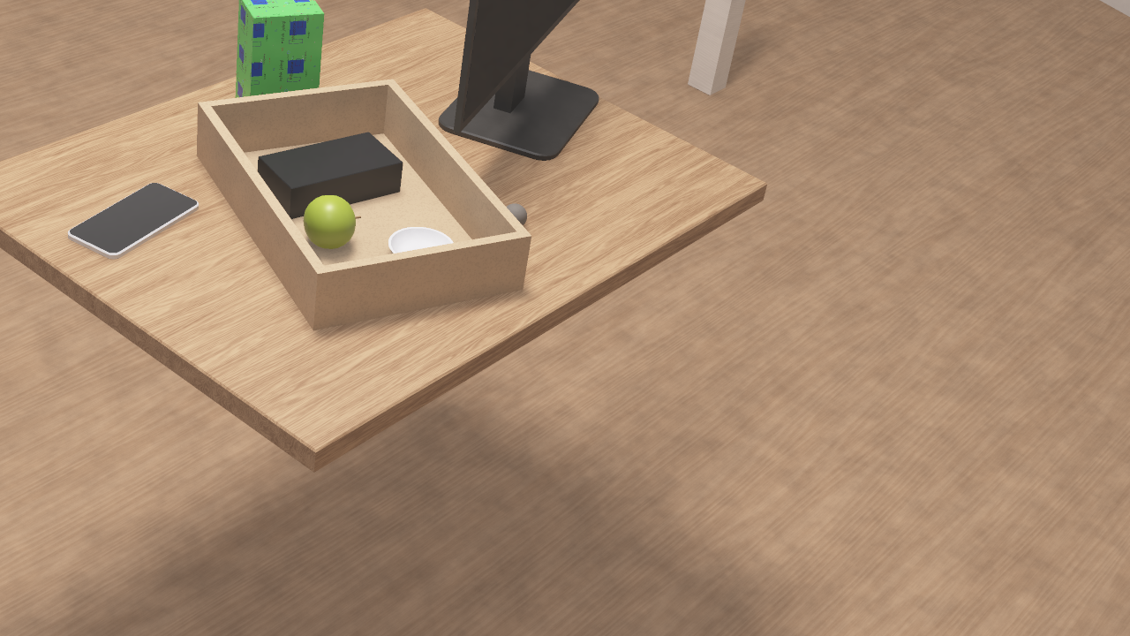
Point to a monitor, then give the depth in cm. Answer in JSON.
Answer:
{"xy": [524, 95], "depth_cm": 226.1}

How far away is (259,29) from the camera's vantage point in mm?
2030

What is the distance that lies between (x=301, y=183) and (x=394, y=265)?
218mm

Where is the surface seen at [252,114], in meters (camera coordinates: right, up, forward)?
(-0.386, 0.251, 2.016)

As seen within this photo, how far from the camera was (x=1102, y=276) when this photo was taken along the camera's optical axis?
12.085 feet

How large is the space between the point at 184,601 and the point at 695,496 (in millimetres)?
899

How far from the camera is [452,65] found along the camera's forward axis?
2323 mm

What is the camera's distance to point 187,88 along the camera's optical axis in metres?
3.754

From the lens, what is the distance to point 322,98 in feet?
6.740

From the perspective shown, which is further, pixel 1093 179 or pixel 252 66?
pixel 1093 179

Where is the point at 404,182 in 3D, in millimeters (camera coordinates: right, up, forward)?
(-200, 169, 2043)

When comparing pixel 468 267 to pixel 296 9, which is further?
pixel 296 9

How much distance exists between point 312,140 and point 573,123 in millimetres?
361

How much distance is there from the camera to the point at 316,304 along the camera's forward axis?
175.3 centimetres

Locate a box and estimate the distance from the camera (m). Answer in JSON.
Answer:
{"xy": [331, 172], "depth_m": 1.952}

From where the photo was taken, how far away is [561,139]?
2.178m

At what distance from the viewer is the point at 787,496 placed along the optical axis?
2.898 meters

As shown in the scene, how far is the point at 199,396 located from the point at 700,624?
970 mm

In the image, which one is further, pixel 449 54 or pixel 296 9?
pixel 449 54
